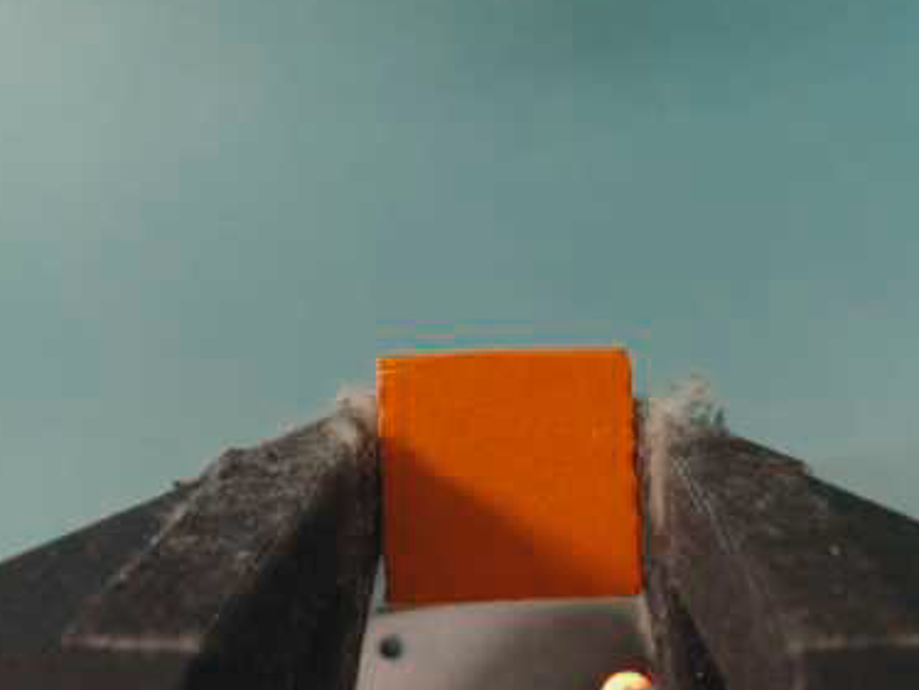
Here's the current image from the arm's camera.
Edge to edge, how wide is the block at (509, 445)?
around 25 millimetres
